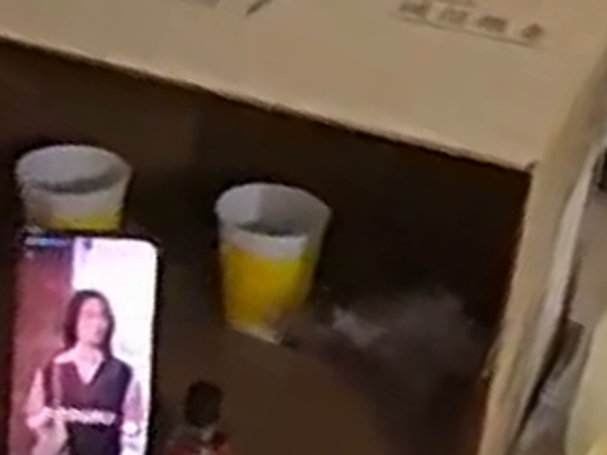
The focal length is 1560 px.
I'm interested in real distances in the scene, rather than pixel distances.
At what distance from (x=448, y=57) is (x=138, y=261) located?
20.3cm

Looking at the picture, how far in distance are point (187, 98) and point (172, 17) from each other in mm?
143

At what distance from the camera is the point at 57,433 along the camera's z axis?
0.797 m

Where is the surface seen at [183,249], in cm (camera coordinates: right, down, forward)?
(-7.9, 1.5, 102.9)

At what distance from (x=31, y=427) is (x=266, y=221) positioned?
239 mm

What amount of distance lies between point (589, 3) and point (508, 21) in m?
0.063

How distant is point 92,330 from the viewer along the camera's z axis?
79.2 centimetres

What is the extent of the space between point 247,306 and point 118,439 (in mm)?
161

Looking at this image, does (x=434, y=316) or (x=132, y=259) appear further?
(x=434, y=316)

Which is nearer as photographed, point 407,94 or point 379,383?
point 407,94

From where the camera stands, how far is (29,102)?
2.990 ft

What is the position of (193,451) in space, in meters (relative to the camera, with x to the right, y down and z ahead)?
(-0.056, 0.113, 0.788)

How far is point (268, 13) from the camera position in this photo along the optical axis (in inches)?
33.09

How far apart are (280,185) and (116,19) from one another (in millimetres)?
213

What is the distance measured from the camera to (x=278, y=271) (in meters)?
0.938

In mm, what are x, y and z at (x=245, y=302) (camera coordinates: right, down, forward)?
(-35, 45, 936)

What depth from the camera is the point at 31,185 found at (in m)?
0.950

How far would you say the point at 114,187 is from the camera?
98.6 centimetres

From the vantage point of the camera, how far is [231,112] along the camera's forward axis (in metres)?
0.981

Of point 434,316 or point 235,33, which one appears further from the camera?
point 434,316

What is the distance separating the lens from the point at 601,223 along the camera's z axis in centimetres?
103.4
